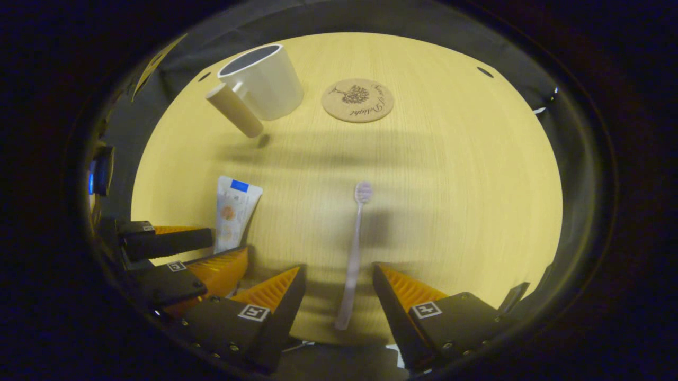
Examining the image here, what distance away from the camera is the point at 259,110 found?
0.522ft

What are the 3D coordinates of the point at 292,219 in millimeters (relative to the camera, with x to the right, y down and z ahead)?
(-46, 27, 160)

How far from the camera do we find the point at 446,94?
0.17 meters

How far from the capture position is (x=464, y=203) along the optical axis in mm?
145

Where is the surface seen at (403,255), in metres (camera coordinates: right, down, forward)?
(0.061, 0.064, 0.143)

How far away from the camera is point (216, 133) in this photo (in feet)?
0.66

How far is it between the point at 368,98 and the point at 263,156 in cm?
15.0

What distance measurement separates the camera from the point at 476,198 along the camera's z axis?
144 mm

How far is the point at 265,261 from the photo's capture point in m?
0.15

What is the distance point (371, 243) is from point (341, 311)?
8.7 centimetres

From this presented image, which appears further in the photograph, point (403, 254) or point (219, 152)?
point (219, 152)

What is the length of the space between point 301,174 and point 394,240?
0.12 m

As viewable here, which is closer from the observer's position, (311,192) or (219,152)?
(311,192)

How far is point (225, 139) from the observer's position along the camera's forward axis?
19.3 cm

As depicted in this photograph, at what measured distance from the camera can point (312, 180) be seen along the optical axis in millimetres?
166

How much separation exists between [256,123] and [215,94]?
0.06 m

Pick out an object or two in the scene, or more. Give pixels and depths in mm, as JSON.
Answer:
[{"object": "pale pink toothbrush", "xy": [354, 254], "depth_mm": 145}, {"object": "cup", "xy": [265, 79], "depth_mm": 117}]

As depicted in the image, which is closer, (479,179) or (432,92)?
(479,179)
